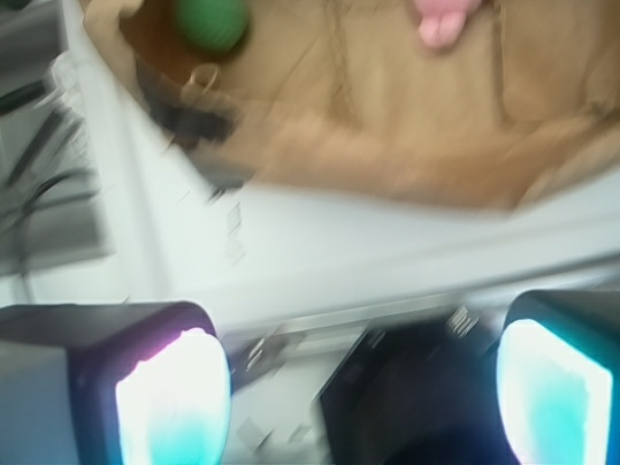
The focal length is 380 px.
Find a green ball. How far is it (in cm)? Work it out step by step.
Location: (211, 4)
Endpoints: (176, 14), (247, 14)
Span in the image = 247 - 176 = 71 px
Actual span ≈ 4.3 cm
Depth = focal length × actual span / span in the image = 380 × 4.3 / 71 = 23.0 cm
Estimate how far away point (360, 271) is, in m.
0.243
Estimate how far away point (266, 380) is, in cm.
24.5
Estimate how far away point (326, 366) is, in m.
0.245
